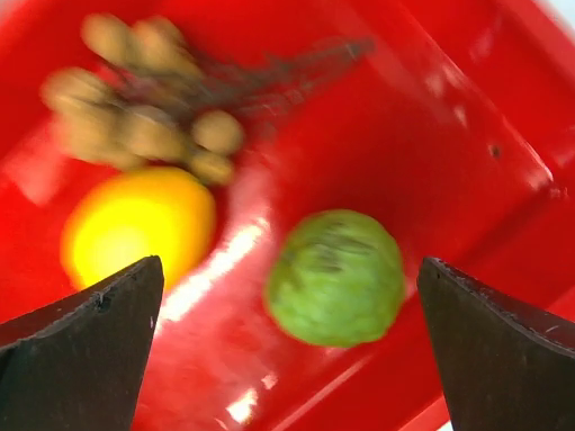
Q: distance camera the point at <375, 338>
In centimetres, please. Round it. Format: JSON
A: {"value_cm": 22}
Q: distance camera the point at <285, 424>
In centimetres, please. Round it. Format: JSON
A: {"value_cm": 29}
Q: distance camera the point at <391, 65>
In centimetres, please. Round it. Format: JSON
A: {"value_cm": 26}
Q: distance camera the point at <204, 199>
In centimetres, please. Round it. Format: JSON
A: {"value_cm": 25}
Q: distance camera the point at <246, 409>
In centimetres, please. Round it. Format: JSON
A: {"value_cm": 29}
